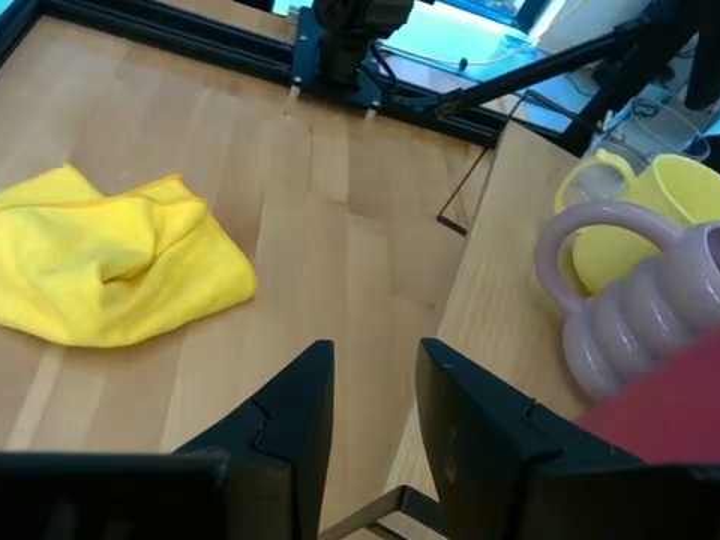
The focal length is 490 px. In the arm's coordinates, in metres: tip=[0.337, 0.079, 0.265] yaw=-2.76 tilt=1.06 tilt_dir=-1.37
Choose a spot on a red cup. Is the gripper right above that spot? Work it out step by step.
Red cup: pixel (714, 410)
Going straight down, the gripper lands: below the picture
Gap right in the picture ~ 0.145 m
Gap up in the picture ~ 0.018 m
Picture right, in the arm's axes = (cos(yaw), sin(yaw)) = (cos(-2.76), sin(-2.76)) = (-0.928, -0.372)
Picture up, in the arm's axes = (-sin(yaw), cos(yaw)) = (0.372, -0.928)
Move = gap right * picture right + gap up * picture up = 0.145 * (-0.928, -0.372) + 0.018 * (0.372, -0.928) = (-0.128, -0.071) m
Goal = tip + move = (0.337, 0.079) + (-0.128, -0.071) = (0.209, 0.008) m
Length of the move = sqrt((-0.128)**2 + (-0.071)**2) = 0.146 m
Lined up (within 0.02 m)? 0.146 >= 0.02, so no
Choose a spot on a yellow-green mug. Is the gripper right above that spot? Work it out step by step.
Yellow-green mug: pixel (665, 194)
Going straight down, the gripper lands: below the picture
Gap right in the picture ~ 0.206 m
Gap up in the picture ~ 0.163 m
Picture right, in the arm's axes = (cos(yaw), sin(yaw)) = (cos(-2.76), sin(-2.76)) = (-0.928, -0.372)
Picture up, in the arm's axes = (-sin(yaw), cos(yaw)) = (0.372, -0.928)
Move = gap right * picture right + gap up * picture up = 0.206 * (-0.928, -0.372) + 0.163 * (0.372, -0.928) = (-0.131, -0.228) m
Goal = tip + move = (0.337, 0.079) + (-0.131, -0.228) = (0.206, -0.149) m
Length of the move = sqrt((-0.131)**2 + (-0.228)**2) = 0.263 m
Lined up (within 0.02 m)? 0.263 >= 0.02, so no
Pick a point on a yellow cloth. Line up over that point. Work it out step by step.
Yellow cloth: pixel (89, 269)
Going straight down, the gripper lands: below the picture
Gap right in the picture ~ -0.124 m
Gap up in the picture ~ 0.163 m
Picture right, in the arm's axes = (cos(yaw), sin(yaw)) = (cos(-2.76), sin(-2.76)) = (-0.928, -0.372)
Picture up, in the arm's axes = (-sin(yaw), cos(yaw)) = (0.372, -0.928)
Move = gap right * picture right + gap up * picture up = -0.124 * (-0.928, -0.372) + 0.163 * (0.372, -0.928) = (0.176, -0.105) m
Goal = tip + move = (0.337, 0.079) + (0.176, -0.105) = (0.513, -0.026) m
Length of the move = sqrt(0.176**2 + (-0.105)**2) = 0.205 m
Lined up before the move (within 0.02 m)? 0.205 >= 0.02, so no
